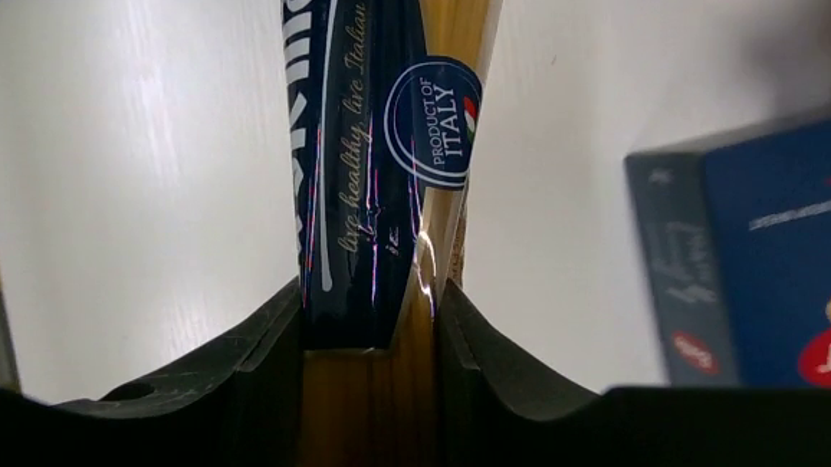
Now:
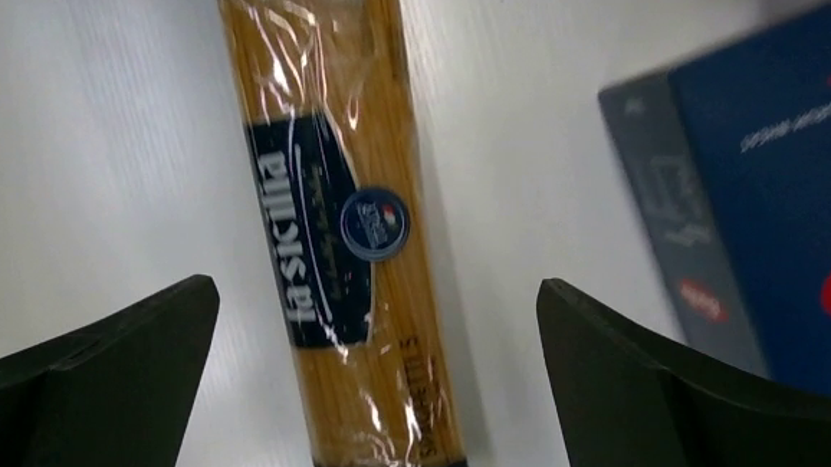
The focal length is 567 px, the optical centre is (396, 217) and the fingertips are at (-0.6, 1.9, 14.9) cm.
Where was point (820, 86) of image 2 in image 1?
[821, 186]
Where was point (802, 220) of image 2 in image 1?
[793, 295]
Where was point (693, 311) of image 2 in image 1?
[683, 360]
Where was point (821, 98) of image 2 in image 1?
[821, 196]
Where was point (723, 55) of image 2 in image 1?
[746, 148]
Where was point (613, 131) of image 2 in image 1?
[634, 193]
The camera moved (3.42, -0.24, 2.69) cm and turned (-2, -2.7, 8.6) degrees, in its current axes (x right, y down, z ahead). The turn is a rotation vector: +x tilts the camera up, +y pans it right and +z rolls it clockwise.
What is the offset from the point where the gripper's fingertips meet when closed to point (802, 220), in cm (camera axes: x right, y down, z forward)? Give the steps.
Match in image 1: (793, 295)
Lens distortion: small
Without the rotation = (793, 295) rotated by (2, 2.7, -8.6) degrees = (839, 213)
Parallax in x = 839 - 802 = 37 px
Pixels from centre = 839 - 396 = 443 px
Depth = (focal length * move right - pixels from centre * move ahead) / parallax = (567 * 3.42 - 443 * 2.69) / 37 = (1939.14 - 1191.67) / 37 = 747.47 / 37 = 20.2 cm
Right of the camera ≈ 14.7 cm
Down from the camera ≈ 0.1 cm
Offset = (right, down, depth) - fingertips = (14.7, 0.1, 20.2) - (-0.6, 1.9, 14.9) = (15.3, -1.8, 5.3) cm
Between the fingers? no
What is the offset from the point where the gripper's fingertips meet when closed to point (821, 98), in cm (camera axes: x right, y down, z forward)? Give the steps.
Match in image 1: (821, 196)
Lens distortion: small
Without the rotation = (821, 196) rotated by (2, 2.7, -8.6) degrees = (856, 107)
Parallax in x = 856 - 821 = 35 px
Pixels from centre = 856 - 396 = 460 px
Depth = (focal length * move right - pixels from centre * move ahead) / parallax = (567 * 3.42 - 460 * 2.69) / 35 = (1939.14 - 1237.4) / 35 = 701.74 / 35 = 20.0 cm
Right of the camera ≈ 15.2 cm
Down from the camera ≈ -4.3 cm
Offset = (right, down, depth) - fingertips = (15.2, -4.3, 20.0) - (-0.6, 1.9, 14.9) = (15.8, -6.2, 5.1) cm
Between the fingers? no
